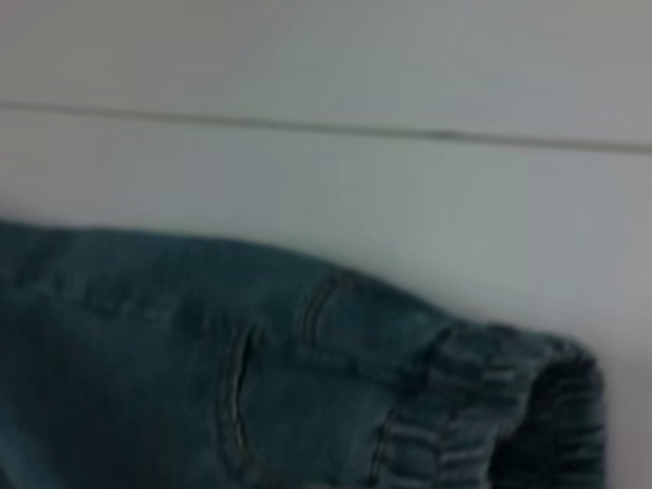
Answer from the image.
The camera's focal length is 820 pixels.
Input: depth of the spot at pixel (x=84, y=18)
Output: about 53.8 cm
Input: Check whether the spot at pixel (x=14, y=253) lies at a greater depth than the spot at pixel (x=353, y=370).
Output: yes
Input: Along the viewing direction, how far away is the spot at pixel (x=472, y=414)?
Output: about 29.3 cm
